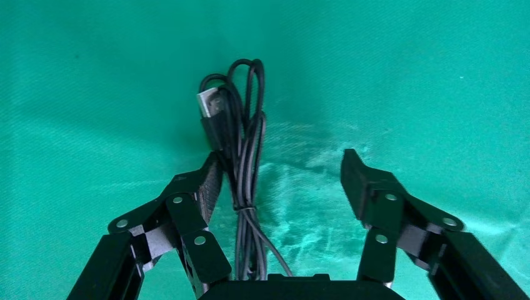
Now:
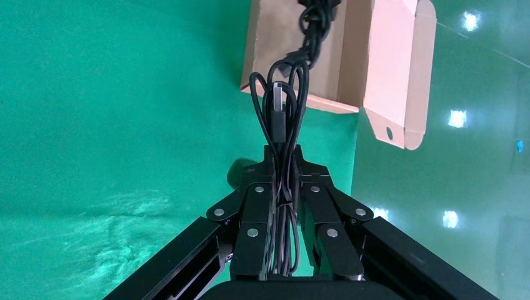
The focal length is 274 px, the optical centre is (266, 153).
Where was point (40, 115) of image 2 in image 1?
out of view
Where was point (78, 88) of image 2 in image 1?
out of view
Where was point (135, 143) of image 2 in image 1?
[334, 13]
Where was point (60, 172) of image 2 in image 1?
[188, 58]
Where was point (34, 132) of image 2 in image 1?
out of view
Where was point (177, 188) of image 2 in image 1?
[391, 126]
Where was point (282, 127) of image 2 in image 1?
moved
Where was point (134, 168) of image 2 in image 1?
[323, 71]
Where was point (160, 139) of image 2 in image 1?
[384, 10]
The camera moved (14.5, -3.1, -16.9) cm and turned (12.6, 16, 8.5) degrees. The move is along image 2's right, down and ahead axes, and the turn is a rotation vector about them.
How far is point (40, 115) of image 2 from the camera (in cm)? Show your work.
Same point in image 1: out of view, so can't triangulate
Estimated depth: about 29.2 cm
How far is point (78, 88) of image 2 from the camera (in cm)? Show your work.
Same point in image 1: out of view, so can't triangulate
Estimated depth: about 30.5 cm
